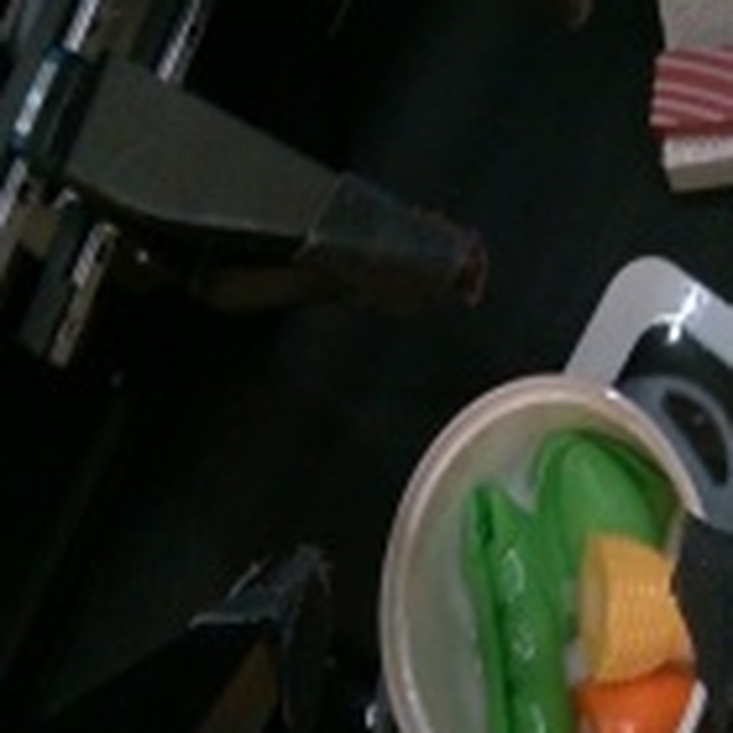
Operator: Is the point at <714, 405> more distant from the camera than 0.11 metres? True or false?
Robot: True
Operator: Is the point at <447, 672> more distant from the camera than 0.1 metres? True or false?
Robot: True
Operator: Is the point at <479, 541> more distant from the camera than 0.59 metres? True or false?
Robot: False
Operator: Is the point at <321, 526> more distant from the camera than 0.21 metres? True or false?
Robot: True
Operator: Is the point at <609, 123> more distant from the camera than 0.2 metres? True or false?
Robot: True
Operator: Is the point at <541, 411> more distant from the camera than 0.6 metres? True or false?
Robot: False
